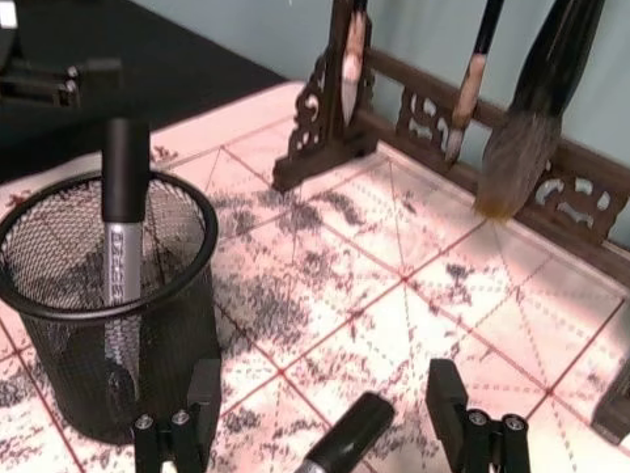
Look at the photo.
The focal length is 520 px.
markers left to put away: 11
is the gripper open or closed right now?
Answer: it's open
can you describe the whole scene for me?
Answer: a pale surface with red grid lines and dark ink-like patterns fills most of the view, with a black mesh cup holding a marker on the left. a dark carved rack with brushes hanging from it stands along the back near a light bluish wall. at the bottom, another black-capped marker lies between the two gripper fingers.
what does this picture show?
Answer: a gripper's two black fingers over a pale patterned surface, with a mesh cup on the left and brushes hanging from a dark rack at the back.
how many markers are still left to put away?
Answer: 11 markers
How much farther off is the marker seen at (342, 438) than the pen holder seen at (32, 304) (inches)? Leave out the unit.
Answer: 2.2
